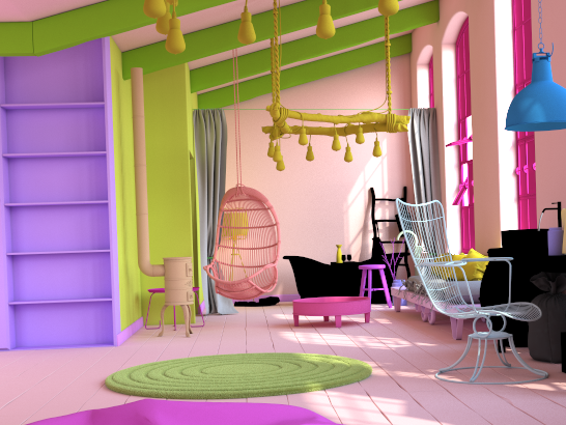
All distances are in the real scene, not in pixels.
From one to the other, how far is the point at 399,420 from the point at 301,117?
5218mm

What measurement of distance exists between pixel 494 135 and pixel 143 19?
3.93 metres

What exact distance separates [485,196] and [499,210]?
559 millimetres

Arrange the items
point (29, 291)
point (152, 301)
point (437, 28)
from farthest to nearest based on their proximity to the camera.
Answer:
point (437, 28), point (152, 301), point (29, 291)

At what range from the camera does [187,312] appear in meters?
9.53

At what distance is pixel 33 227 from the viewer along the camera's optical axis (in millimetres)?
9101

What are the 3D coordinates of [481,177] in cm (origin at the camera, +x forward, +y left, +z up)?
(1039, -226, 39)

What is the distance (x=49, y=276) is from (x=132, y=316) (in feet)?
4.33

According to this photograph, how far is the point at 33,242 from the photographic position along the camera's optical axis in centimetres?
910

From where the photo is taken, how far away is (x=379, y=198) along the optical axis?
568 inches

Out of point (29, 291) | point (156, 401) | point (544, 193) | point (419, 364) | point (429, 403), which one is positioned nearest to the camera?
point (156, 401)

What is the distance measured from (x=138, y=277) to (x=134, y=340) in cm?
161

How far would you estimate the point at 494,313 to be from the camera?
605 centimetres

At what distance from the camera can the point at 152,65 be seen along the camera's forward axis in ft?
33.4

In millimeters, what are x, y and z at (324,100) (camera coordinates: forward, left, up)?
(14512, -663, 1758)

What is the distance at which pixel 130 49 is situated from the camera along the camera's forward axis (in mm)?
10154

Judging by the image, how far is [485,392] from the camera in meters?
5.53

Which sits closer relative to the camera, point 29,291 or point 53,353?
point 53,353

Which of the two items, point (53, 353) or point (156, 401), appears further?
point (53, 353)

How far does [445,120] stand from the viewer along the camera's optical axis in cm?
1231

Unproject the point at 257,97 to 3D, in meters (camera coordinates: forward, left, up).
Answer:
(14.47, 0.39, 1.78)

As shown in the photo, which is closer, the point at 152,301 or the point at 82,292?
the point at 82,292

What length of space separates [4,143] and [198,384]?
4.11 metres
